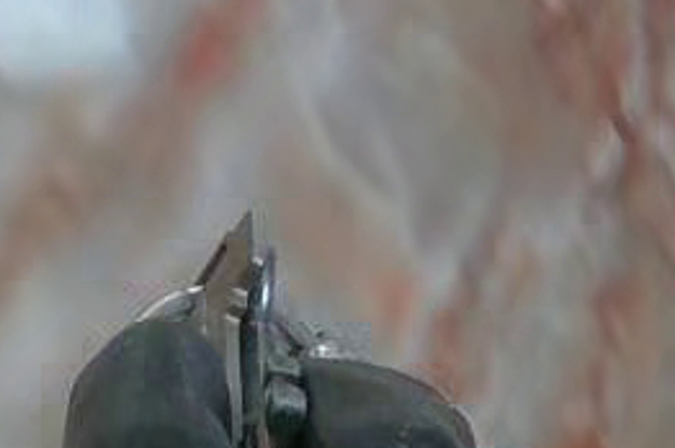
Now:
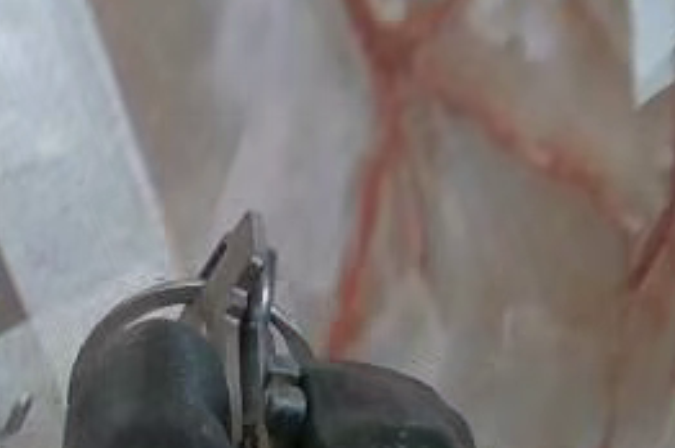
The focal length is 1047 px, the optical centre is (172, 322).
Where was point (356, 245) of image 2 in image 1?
out of view
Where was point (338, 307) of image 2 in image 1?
out of view
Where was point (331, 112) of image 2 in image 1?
out of view
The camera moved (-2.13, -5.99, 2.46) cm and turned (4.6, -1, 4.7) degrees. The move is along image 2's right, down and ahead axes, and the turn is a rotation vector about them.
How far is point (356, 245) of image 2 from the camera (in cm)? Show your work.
Match in image 1: out of view, so can't triangulate
Estimated depth ≈ 21.9 cm
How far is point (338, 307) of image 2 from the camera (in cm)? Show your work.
Match in image 1: out of view, so can't triangulate
Estimated depth ≈ 21.6 cm
